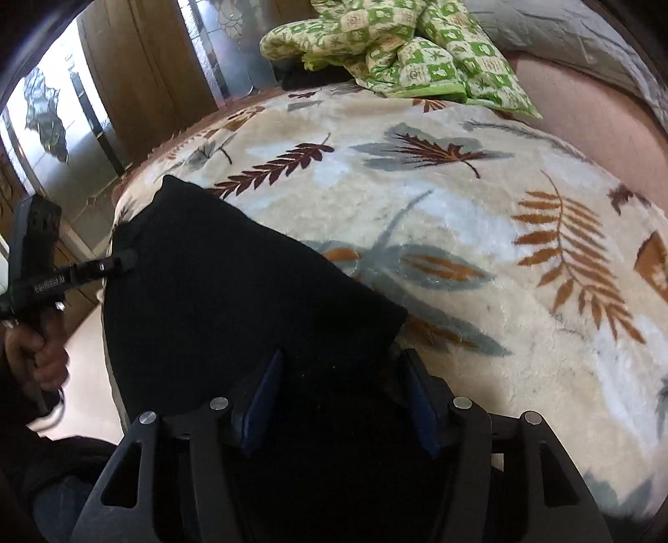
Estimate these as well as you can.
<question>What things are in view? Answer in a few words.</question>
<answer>Leaf-print blanket, black cloth, green-and-white cloth, grippers, hand</answer>
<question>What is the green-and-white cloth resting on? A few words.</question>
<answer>The leaf-patterned blanket</answer>
<question>Find the depth of the spot at (376, 260). [inches]</question>
<answer>6.2 inches</answer>
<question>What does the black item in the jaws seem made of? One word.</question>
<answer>Fabric</answer>
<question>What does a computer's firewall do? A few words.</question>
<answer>Filters network traffic</answer>
<question>How far from the camera would you say the spot at (234, 293) is in inches?</question>
<answer>4.7 inches</answer>
